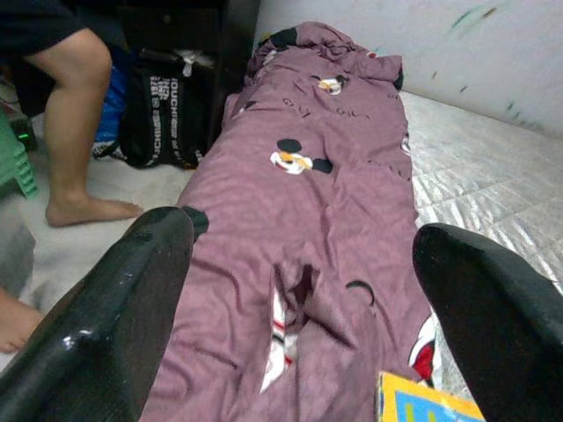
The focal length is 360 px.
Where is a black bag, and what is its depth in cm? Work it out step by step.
Location: (164, 120)
Opposite edges: (160, 163), (172, 53)
Apparent size = √((172 - 160)² + (163 - 53)²) = 111 px
Real size ≈ 37.0 cm
Depth = focal length × real size / apparent size = 360 × 37.0 / 111 = 120.0 cm
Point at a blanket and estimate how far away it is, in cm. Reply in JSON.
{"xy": [297, 198], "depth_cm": 63.6}
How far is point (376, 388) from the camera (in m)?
0.388
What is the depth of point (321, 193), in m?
0.661
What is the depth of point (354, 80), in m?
1.158
